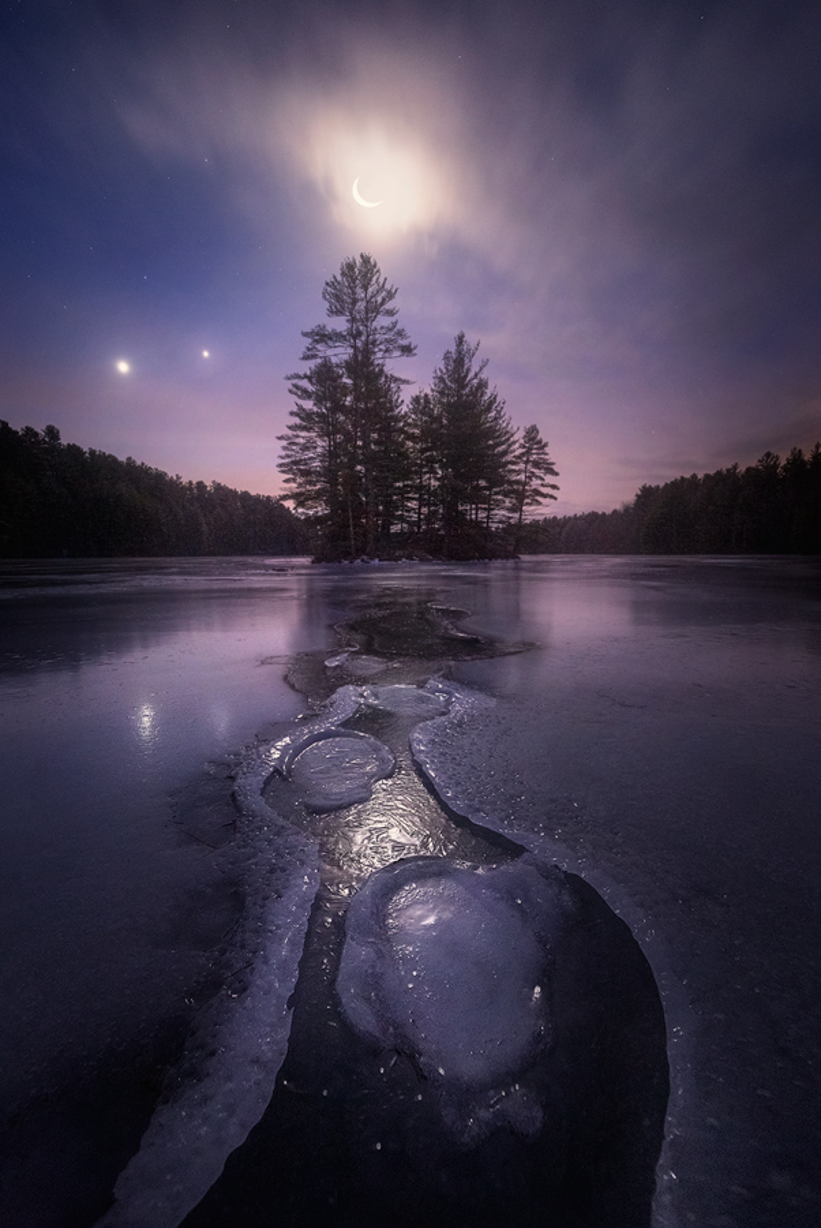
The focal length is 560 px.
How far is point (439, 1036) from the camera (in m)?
0.960
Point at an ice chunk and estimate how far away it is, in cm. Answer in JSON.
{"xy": [454, 965], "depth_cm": 110.8}
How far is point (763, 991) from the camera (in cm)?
100.5
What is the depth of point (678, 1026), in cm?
94.8
